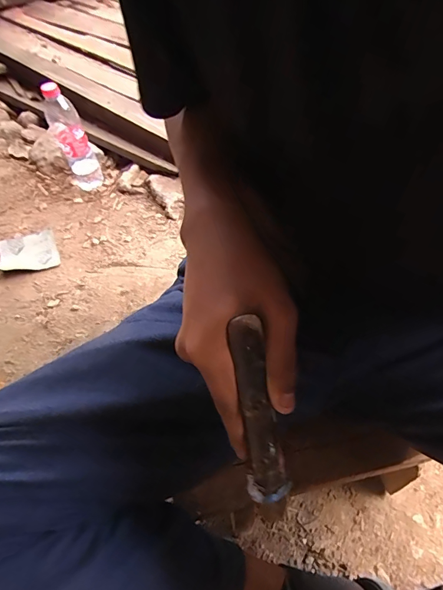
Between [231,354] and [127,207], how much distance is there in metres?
0.75

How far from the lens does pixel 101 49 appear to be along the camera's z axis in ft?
4.34

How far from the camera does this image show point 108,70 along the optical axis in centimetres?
126.6

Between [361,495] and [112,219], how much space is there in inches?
28.45

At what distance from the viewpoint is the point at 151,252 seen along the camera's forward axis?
79.8 cm

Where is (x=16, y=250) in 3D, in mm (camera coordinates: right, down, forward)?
(-429, -92, 818)

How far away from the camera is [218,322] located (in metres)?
0.21

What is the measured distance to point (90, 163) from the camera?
0.94 m

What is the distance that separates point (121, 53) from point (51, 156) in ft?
1.87

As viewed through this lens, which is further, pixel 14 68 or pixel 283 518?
pixel 14 68

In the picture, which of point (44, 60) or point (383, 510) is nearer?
point (383, 510)

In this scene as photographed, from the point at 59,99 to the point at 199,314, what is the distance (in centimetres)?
76.1

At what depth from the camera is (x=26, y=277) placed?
0.77 metres

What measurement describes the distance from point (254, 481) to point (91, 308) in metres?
0.56

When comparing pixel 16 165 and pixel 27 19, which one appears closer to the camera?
pixel 16 165

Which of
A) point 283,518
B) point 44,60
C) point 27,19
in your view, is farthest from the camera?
point 27,19

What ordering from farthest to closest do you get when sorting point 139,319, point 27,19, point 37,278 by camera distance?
point 27,19 → point 37,278 → point 139,319

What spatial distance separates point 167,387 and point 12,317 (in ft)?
1.74

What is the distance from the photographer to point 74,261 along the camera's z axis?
797mm

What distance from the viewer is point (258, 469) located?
231mm

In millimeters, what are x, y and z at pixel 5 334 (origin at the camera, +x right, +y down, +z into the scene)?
(-390, 72, 698)

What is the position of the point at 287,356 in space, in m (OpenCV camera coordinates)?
(0.039, 0.036, 0.219)

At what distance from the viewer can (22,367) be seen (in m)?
0.65
